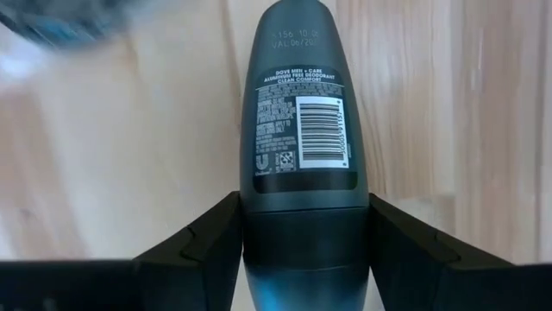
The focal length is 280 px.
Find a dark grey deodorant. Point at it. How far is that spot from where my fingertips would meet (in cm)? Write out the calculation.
Where the fingertips would meet: pixel (303, 203), depth ≈ 10.9 cm
Dark grey deodorant: pixel (301, 155), depth ≈ 8.3 cm
Ahead = object depth − fingertip depth = 8.3 − 10.9 = -2.6 cm
Right of the fingertips ≈ -0.3 cm
Down from the fingertips ≈ -1.9 cm
Distance = √(ahead² + right² + down²) = √((-2.6)² + (-0.3)² + (-1.9)²) = 3.2 cm
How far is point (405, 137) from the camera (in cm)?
12.0
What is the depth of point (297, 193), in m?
0.081
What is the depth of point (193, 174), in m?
0.130
